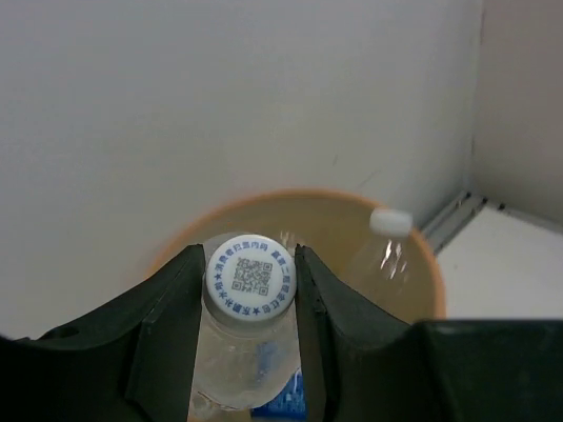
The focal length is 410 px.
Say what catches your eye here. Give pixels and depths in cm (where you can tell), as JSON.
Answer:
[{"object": "white QR-printed cap", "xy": [248, 277], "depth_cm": 12.9}, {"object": "beige bin", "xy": [427, 279], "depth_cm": 30.6}, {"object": "clear bottle", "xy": [245, 347]}]

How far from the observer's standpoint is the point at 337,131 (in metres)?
0.492

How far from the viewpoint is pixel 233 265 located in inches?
5.13

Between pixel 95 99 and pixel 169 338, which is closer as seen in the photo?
pixel 169 338

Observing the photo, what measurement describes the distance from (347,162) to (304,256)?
1.351 feet

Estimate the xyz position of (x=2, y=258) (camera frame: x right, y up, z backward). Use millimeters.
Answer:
(-202, -34, -288)

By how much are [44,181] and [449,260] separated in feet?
1.818

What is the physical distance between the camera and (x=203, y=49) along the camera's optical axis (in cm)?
33.9

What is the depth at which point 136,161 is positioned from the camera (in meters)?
0.333

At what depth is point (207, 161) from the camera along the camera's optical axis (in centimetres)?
38.1

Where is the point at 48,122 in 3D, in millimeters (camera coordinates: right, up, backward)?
(-162, 62, -278)

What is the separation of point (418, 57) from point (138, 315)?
1.837ft

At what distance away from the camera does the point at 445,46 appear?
586 millimetres

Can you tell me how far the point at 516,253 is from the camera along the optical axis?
24.51 inches

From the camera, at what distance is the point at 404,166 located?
625 mm

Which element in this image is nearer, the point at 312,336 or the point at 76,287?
the point at 312,336

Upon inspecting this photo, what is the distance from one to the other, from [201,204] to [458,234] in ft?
1.505

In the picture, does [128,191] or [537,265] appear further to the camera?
[537,265]
